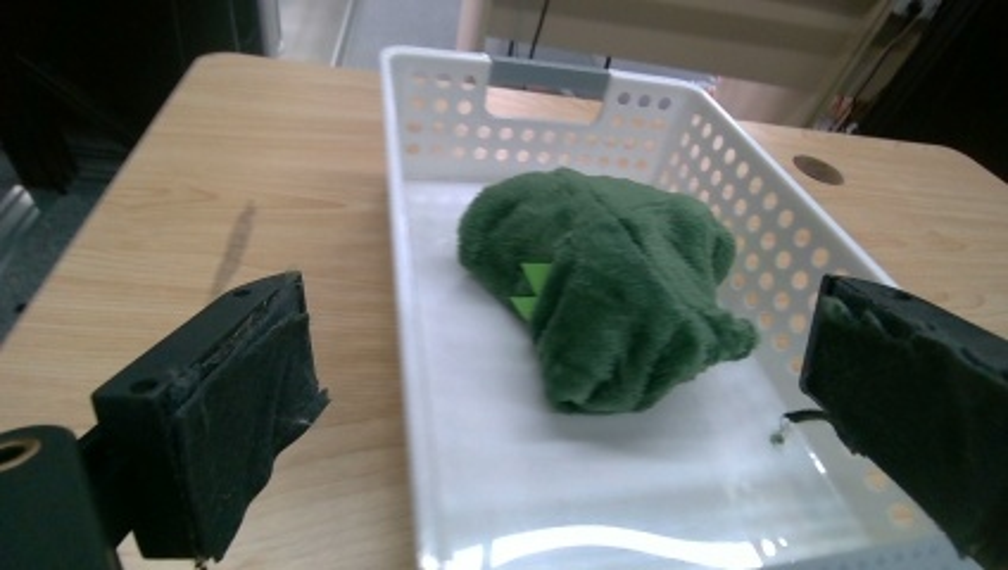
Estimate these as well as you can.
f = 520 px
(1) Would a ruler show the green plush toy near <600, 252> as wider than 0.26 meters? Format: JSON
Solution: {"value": false}
